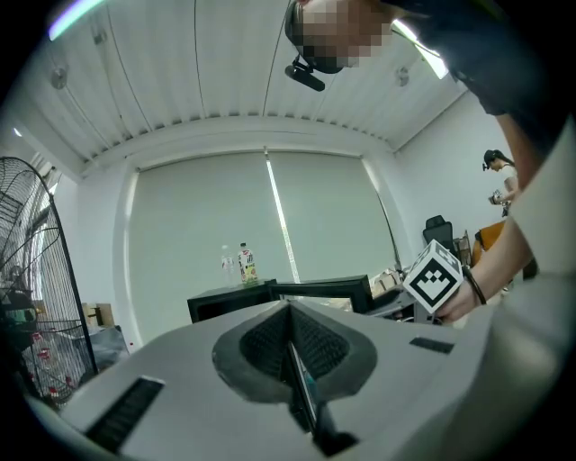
[request] Where along the depth axis is the point at (x=187, y=235), counting from the camera?
[reply] 1.18 m
[request] For this image, is the camera closer to the point at (x=238, y=133) or not, when compared with the point at (x=350, y=153)?
[reply] yes
[request] From the camera, how far is the point at (x=246, y=142)?
[reply] 1.52 m
[request] How far back from the lens is the point at (x=409, y=211)?
[reply] 1.83 m
[request] Compute the depth of the point at (x=343, y=209) in camera coordinates.
[reply] 1.70 m
[request] distance from camera to the point at (x=252, y=129)?
[reply] 1.44 m
